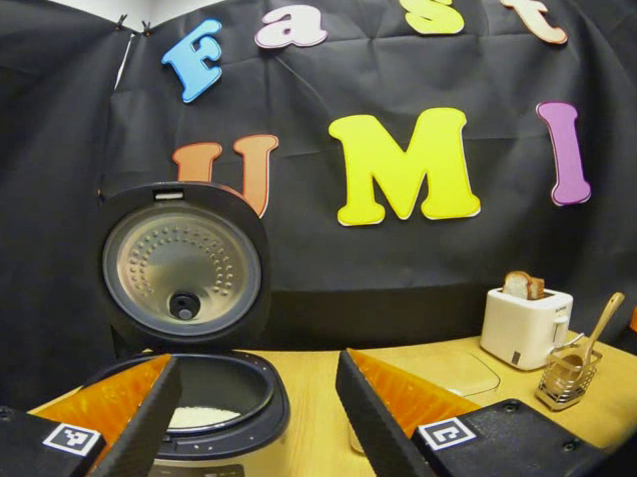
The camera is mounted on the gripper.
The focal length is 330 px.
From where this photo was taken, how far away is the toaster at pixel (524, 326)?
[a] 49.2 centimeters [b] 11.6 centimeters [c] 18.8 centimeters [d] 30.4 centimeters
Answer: a
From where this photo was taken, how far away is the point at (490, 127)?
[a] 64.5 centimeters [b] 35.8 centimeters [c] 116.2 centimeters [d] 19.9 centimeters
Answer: a
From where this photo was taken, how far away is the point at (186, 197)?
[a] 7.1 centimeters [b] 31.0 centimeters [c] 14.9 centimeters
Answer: b
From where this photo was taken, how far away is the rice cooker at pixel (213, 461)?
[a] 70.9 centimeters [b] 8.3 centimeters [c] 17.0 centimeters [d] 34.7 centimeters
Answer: c
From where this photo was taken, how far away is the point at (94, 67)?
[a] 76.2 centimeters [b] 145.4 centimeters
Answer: a
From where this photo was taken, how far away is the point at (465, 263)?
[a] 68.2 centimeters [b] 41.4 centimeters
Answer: a
